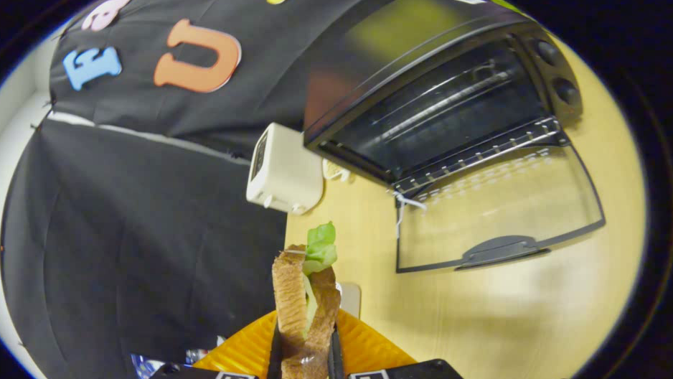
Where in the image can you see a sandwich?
(306,311)

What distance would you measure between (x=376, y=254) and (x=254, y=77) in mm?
642

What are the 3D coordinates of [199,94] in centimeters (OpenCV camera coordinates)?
(-42.6, -38.3, 60.1)

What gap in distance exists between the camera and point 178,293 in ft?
2.01

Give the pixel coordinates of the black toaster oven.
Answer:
[442,95]

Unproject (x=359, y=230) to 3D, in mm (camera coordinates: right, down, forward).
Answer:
(45, 88, 430)

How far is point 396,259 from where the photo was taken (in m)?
0.34

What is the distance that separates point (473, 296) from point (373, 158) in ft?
0.81

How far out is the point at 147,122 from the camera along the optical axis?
63.4cm

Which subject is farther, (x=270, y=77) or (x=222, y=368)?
(x=270, y=77)

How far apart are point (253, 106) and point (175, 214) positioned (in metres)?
0.53

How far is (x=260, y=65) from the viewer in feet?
1.84

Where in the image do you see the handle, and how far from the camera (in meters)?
(500, 249), 0.223 meters

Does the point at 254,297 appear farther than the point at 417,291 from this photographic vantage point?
Yes

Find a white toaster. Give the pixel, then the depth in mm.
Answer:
[283, 170], 463 mm

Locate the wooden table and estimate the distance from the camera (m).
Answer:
(486, 317), 0.192 m

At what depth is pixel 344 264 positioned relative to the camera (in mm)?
423

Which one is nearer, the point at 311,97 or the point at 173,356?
the point at 311,97

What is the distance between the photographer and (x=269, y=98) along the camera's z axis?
65.7 centimetres

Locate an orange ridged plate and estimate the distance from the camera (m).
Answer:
(372, 350), 0.076 m

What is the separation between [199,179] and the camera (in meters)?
0.79

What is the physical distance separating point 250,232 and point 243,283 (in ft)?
0.78

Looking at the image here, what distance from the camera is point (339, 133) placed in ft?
0.82
